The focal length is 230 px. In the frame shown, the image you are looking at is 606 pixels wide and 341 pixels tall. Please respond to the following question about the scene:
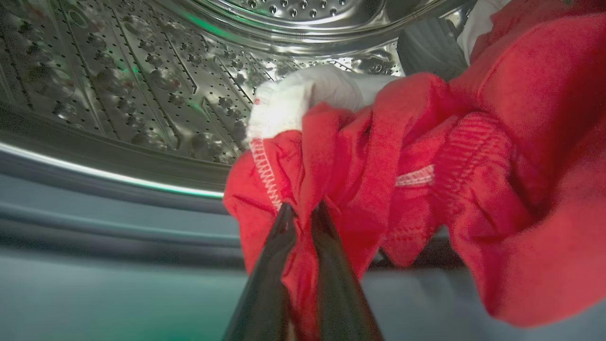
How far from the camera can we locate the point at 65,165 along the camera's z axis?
0.106 metres

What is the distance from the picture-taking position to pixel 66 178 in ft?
0.342

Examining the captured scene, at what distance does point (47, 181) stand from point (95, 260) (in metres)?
0.044

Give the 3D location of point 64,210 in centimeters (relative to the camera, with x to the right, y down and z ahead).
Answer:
(-10.8, 1.2, 9.9)

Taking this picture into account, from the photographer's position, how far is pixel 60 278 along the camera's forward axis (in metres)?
0.088

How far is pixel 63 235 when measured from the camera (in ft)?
0.314

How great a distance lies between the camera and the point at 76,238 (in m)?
0.098

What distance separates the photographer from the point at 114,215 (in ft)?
0.354

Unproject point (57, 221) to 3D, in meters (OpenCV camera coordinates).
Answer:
(-0.108, 0.017, 0.096)

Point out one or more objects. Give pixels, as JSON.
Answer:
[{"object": "red clothes", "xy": [407, 171]}, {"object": "steel drum", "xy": [142, 71]}]

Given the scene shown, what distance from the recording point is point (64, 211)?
0.099 meters

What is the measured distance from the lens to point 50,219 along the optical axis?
95 mm
